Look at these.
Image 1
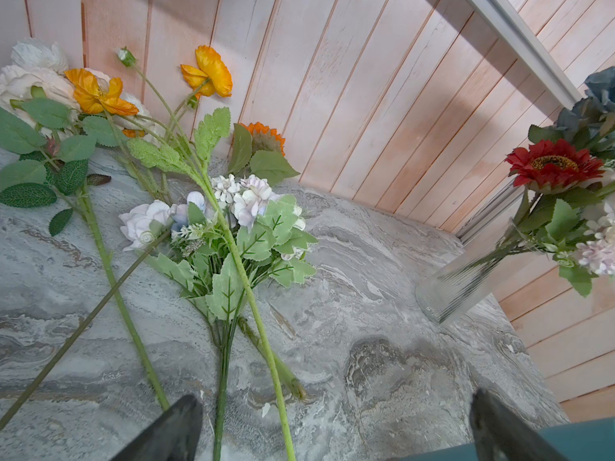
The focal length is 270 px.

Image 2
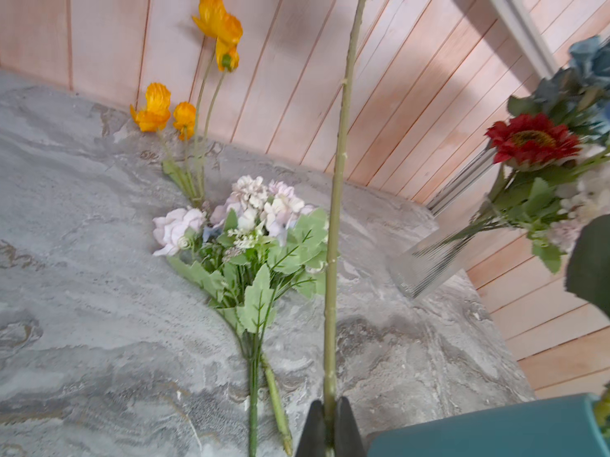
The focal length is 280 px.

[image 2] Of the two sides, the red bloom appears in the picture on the right.
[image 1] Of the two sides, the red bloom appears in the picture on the right.
